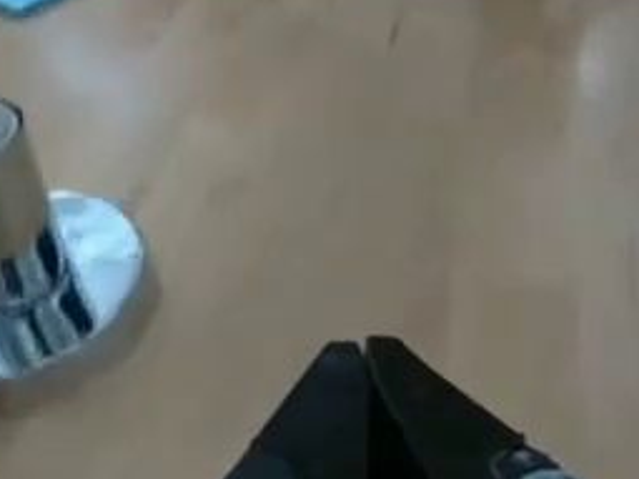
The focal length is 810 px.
distance camera to the spot at pixel [535, 124]: 13.9 in
range the spot at pixel [535, 124] to the spot at pixel [452, 78]: 2.0 in
line length the spot at pixel [311, 68] to the spot at pixel [542, 209]: 5.7 in
